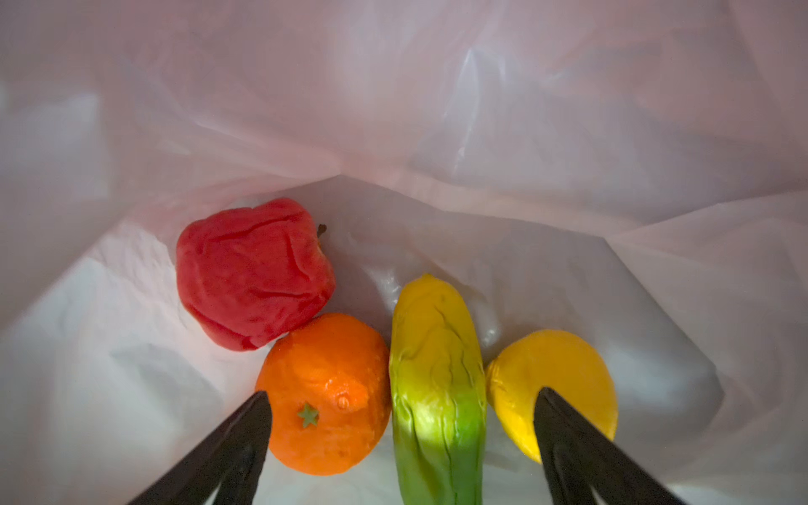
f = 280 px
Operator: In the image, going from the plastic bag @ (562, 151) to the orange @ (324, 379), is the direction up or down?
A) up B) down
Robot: B
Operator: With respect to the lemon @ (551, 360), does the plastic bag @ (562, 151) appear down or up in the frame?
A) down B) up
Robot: B
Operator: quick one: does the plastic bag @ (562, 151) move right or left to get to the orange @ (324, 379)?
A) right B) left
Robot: B
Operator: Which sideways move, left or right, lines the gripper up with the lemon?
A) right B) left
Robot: A
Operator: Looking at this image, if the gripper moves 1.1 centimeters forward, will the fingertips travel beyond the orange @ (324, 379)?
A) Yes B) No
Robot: B
